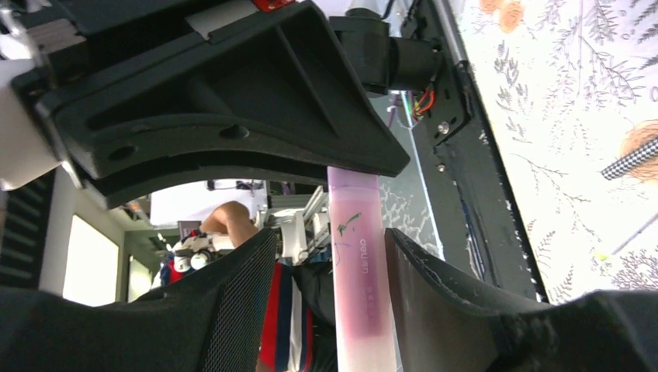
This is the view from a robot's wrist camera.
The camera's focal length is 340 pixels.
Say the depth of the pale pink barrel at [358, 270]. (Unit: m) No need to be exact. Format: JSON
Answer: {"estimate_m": 0.14}
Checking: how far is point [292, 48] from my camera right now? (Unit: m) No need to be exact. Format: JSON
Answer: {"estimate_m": 0.14}
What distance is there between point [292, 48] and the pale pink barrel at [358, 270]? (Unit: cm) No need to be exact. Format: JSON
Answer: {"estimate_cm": 10}
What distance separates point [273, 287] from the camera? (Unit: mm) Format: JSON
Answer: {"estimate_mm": 1050}
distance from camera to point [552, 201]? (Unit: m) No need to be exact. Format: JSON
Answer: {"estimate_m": 0.28}
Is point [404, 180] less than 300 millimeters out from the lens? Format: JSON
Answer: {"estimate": false}
